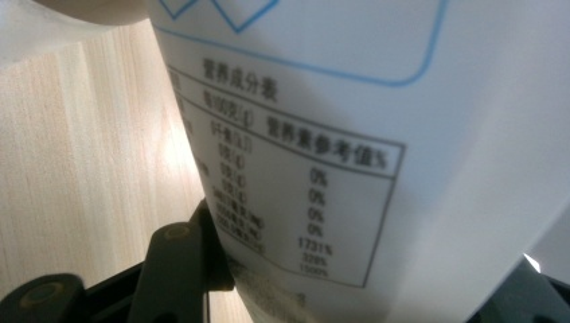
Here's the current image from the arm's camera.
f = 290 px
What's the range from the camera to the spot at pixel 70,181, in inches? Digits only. 5
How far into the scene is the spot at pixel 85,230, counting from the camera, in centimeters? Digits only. 13
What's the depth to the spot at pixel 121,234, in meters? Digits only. 0.15
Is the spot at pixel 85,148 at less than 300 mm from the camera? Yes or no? yes
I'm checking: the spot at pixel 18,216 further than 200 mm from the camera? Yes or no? no
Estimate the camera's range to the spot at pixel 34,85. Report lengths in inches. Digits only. 5
